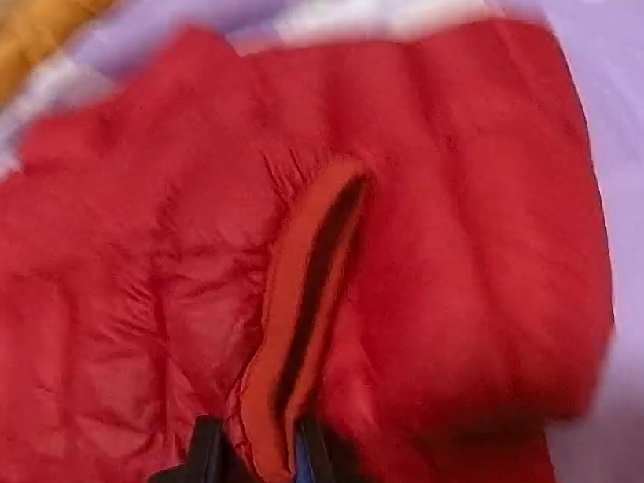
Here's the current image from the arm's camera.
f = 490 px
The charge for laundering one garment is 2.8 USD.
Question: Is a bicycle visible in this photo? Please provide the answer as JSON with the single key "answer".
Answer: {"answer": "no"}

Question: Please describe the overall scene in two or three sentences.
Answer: A red, quilted, puffy garment fills most of the view, with an orange-red ribbed band lying across it near the centre. Dark gripper tips are visible at the bottom edge, close to the end of the band. The garment rests on a blurred white and purple surface, and an orange-brown area appears in the upper left corner.

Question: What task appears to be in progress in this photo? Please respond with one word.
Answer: Folding

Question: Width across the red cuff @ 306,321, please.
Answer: 2.0 centimeters

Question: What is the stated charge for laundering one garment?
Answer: The stated charge is 2.8 USD.

